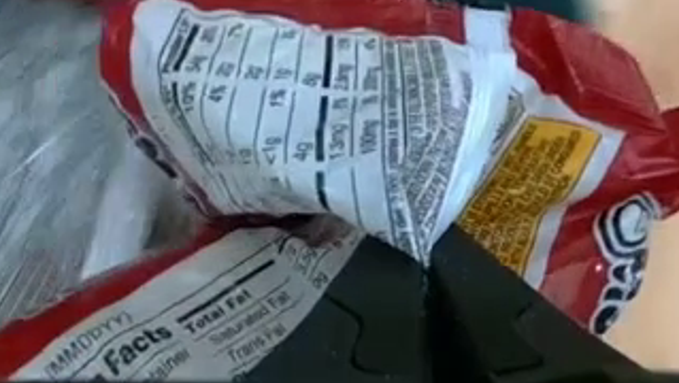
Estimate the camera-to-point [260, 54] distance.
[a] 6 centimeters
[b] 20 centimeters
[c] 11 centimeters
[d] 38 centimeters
c
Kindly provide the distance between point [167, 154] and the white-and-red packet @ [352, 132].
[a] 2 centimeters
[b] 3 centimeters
b
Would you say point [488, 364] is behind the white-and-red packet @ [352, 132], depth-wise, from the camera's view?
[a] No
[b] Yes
a
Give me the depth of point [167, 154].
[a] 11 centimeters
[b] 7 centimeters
a
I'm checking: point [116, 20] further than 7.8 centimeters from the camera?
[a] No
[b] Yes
b
